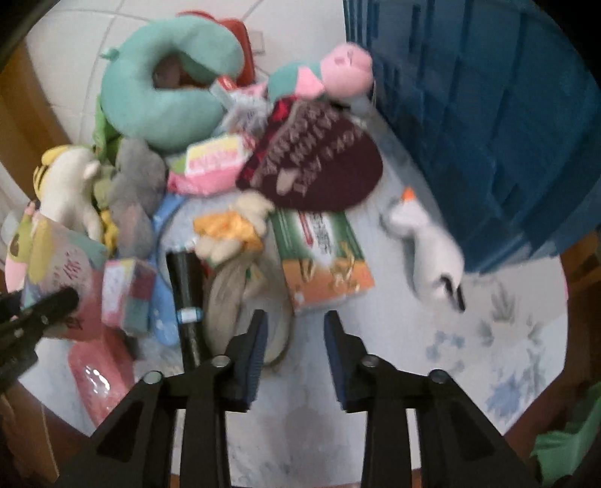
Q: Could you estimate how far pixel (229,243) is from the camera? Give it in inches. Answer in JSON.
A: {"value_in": 8.6}
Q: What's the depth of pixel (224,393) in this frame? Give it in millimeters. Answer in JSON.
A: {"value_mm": 64}
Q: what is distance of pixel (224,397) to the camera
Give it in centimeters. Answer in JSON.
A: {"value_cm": 6.3}
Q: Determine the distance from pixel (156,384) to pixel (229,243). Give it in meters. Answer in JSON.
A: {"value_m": 0.170}
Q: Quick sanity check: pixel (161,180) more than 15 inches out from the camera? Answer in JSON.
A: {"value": false}
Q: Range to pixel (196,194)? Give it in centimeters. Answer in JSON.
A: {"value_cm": 30.2}
